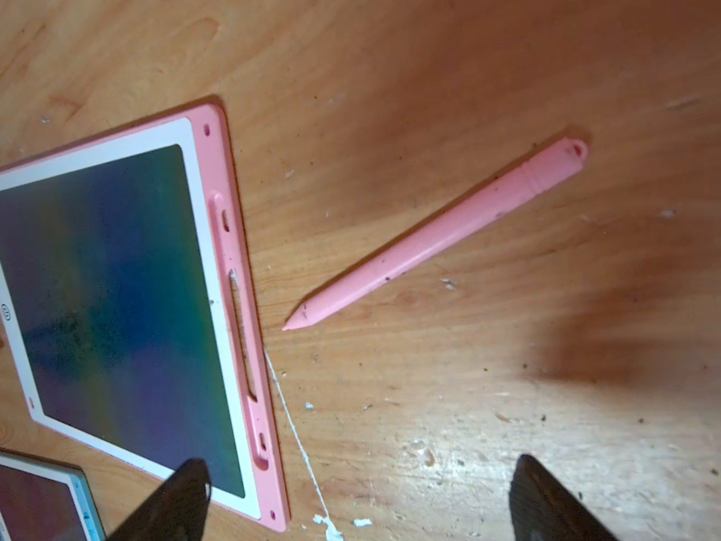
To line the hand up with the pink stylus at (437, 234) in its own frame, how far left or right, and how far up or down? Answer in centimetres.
2.2 centimetres right, 4.5 centimetres up
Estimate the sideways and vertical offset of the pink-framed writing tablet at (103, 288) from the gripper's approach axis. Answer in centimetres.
16.1 centimetres left, 2.1 centimetres down
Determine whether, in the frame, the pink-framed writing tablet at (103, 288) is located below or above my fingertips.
above
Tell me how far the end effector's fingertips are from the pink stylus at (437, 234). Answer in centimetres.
6.9 centimetres
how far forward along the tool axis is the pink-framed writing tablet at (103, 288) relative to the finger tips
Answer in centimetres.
13.2 centimetres
